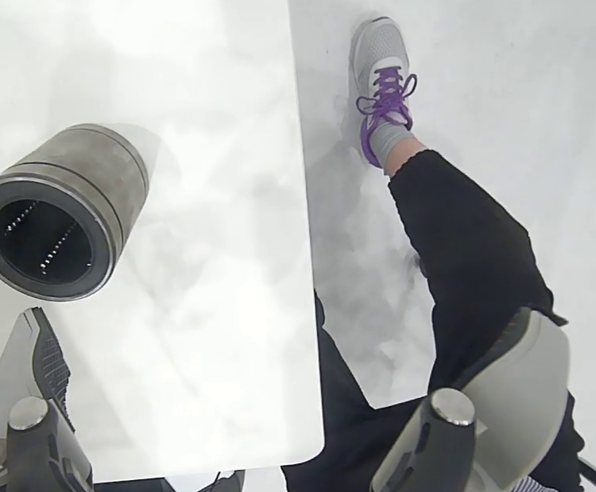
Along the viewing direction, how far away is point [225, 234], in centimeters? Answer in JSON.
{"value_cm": 21.3}
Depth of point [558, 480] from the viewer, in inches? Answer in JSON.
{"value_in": 18.9}
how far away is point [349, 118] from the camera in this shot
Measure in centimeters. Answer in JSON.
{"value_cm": 80.4}
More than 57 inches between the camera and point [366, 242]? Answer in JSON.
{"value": false}
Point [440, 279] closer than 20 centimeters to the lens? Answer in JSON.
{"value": false}
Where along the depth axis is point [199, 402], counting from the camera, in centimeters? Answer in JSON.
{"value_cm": 28.0}
